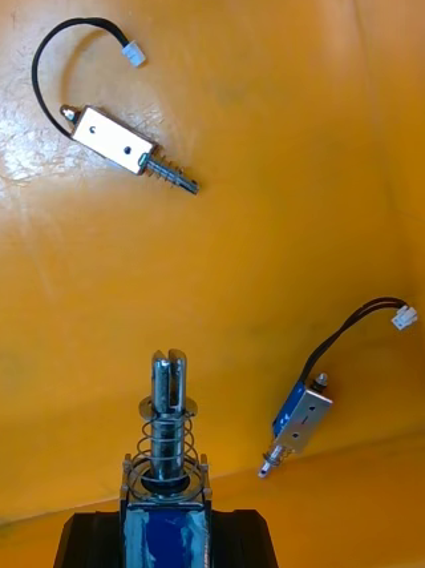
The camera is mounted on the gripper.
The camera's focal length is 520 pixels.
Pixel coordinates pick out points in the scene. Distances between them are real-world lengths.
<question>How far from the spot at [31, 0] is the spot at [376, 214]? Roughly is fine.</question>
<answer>approx 161 millimeters</answer>
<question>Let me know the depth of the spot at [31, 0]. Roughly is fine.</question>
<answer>It's roughly 194 millimeters from the lens.</answer>
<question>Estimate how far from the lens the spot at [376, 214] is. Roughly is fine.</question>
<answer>I'd say 219 millimeters.</answer>
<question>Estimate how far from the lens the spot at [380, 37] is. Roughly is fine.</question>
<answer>Roughly 192 millimeters from the viewpoint.</answer>
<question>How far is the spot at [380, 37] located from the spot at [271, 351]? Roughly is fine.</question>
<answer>131 millimeters</answer>
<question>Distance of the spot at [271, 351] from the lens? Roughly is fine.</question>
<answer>Approximately 236 millimeters.</answer>
